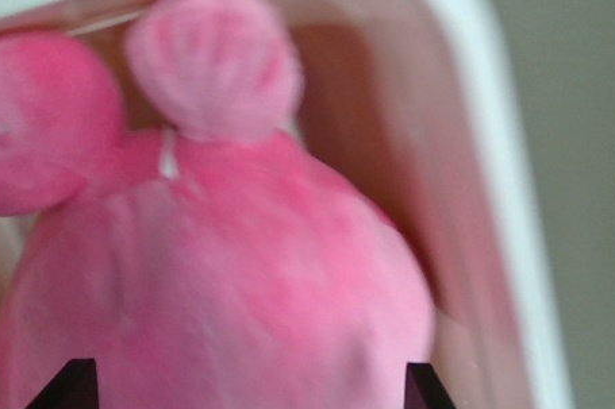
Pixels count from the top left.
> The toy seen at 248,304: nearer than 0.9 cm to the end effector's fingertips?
no
